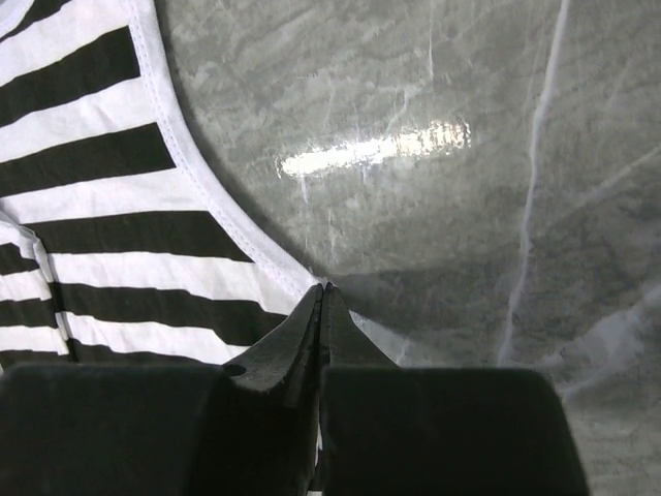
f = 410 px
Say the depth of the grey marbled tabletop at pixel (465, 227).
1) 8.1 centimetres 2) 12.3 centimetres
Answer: 2
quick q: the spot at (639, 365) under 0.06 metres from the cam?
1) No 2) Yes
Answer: 1
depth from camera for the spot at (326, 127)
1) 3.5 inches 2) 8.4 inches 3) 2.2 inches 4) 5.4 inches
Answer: 4
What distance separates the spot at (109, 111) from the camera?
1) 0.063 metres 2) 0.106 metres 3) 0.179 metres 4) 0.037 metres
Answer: 3
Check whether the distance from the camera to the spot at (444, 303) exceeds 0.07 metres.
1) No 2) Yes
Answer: 2
